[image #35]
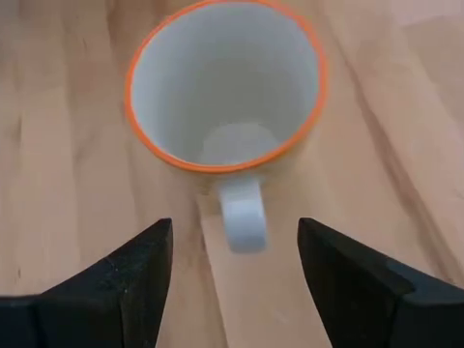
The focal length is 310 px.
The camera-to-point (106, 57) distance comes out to 11.0 inches.
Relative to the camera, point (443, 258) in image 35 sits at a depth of 7.9 inches.
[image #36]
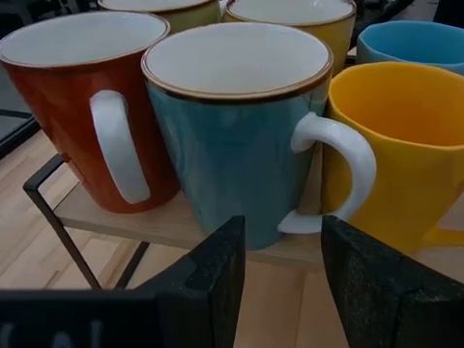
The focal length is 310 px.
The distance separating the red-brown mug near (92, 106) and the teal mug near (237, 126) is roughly 3.0 inches.
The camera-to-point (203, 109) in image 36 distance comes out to 5.1 inches.
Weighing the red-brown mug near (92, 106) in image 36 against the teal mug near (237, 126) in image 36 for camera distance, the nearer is the teal mug.
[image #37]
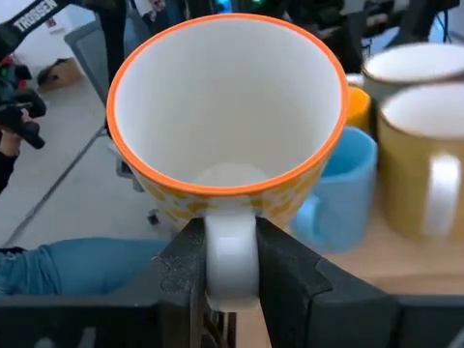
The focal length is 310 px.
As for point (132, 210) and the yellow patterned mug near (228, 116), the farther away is point (132, 210).
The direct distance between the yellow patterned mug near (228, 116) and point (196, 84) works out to 0.9 inches.
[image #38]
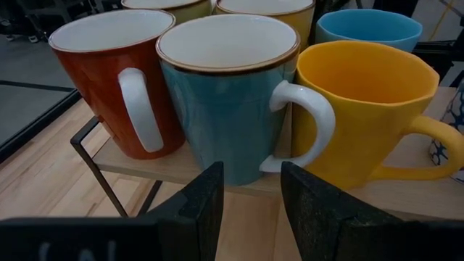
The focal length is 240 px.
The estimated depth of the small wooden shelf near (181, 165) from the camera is 9.1 inches.
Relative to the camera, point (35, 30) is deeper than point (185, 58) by 125.4 inches.
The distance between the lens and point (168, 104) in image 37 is 5.3 inches.
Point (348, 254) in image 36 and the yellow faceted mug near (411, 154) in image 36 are 2.8 inches apart.
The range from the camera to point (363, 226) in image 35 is 8.3 inches.
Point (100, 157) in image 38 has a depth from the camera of 9.3 inches.
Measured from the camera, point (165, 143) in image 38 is 8.9 inches away.
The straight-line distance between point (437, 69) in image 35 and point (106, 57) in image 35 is 10.7 inches.
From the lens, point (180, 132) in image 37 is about 5.7 inches away.
